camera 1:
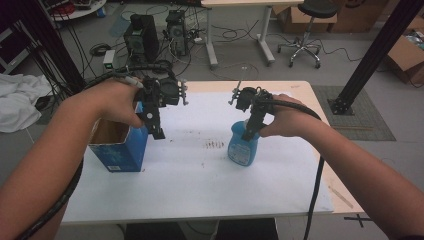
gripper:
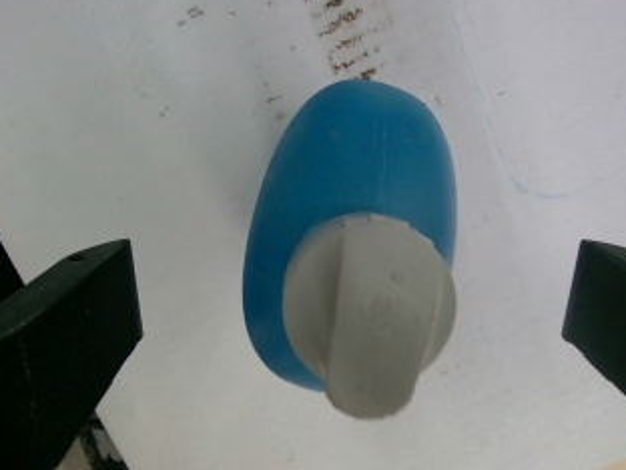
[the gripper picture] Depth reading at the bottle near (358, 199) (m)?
Approximately 0.095 m
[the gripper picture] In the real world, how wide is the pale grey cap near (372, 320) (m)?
Approximately 0.031 m
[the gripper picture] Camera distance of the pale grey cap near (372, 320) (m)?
Approximately 0.073 m
